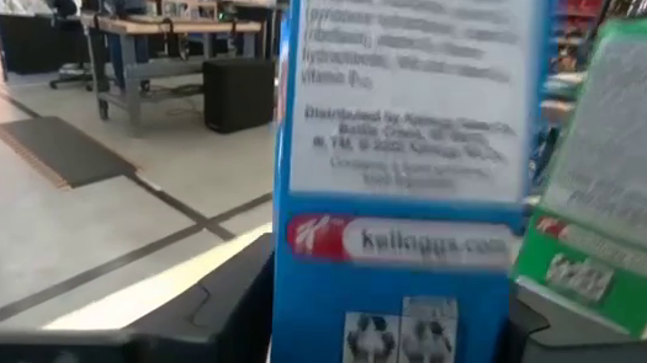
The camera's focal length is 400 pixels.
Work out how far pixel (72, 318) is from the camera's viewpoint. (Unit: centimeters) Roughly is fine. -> 15 cm
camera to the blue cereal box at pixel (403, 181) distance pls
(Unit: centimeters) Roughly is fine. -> 6 cm
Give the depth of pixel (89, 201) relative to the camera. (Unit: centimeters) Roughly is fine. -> 219 cm
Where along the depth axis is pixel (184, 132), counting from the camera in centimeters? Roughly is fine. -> 331 cm
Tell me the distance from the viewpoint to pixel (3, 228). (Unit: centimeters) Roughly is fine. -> 190 cm
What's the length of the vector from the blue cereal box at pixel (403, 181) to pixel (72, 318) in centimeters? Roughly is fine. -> 15 cm
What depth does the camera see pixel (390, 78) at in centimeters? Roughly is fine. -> 6 cm
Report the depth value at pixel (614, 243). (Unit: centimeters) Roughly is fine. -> 13 cm
